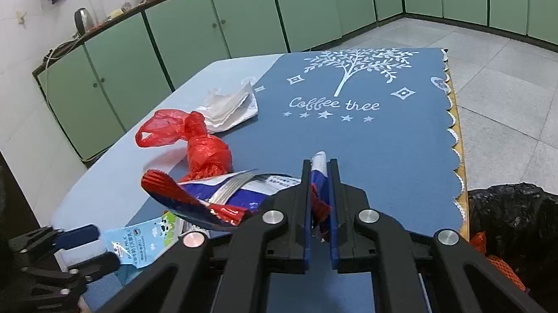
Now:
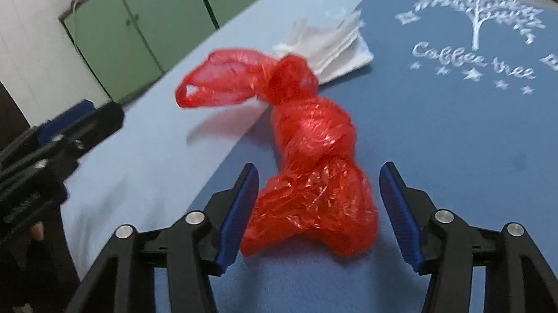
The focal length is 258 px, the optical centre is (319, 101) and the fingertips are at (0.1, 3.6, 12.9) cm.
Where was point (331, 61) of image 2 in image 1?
[229, 116]
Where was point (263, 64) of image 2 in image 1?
[183, 118]
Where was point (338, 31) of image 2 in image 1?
[234, 96]
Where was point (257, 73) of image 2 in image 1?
[180, 123]
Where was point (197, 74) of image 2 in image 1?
[148, 125]
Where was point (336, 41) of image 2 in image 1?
[233, 103]
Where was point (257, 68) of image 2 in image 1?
[180, 120]
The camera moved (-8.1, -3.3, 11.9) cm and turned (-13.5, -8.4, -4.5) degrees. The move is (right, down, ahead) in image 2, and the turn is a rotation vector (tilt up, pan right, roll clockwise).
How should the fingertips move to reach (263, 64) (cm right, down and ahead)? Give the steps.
Same point in image 1: (183, 118)
Lens distortion: too large to triangulate
Estimated depth ≈ 17.8 cm
Right of the camera = (x - centre x) · depth / focal length = (263 - 319) · 17.8 / 258 = -3.9 cm
Down from the camera = (y - centre y) · depth / focal length = (64 - 101) · 17.8 / 258 = -2.6 cm
From the fingertips = (right, down, depth) - fingertips = (-3.9, -2.6, 17.8) - (0.1, 3.6, 12.9) = (-4.0, -6.2, 4.9) cm
Is that point where the fingertips would close? no
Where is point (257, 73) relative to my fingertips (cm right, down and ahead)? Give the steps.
Same point in image 1: (180, 123)
Lens distortion: too large to triangulate
Estimated depth ≈ 17.7 cm
Right of the camera ≈ -4.4 cm
Down from the camera ≈ -2.0 cm
From the fingertips = (right, down, depth) - fingertips = (-4.4, -2.0, 17.7) - (0.1, 3.6, 12.9) = (-4.5, -5.6, 4.8) cm
Is that point where the fingertips would close? no
